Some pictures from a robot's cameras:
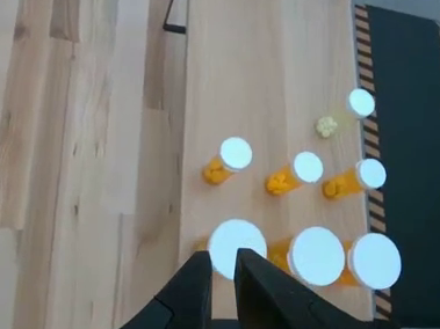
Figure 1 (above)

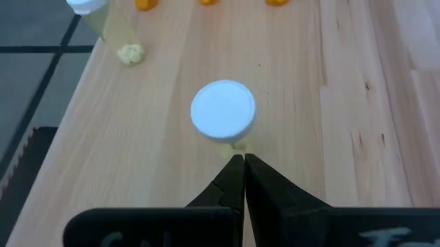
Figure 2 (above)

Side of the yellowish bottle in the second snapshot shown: left.
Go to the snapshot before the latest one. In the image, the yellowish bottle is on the right.
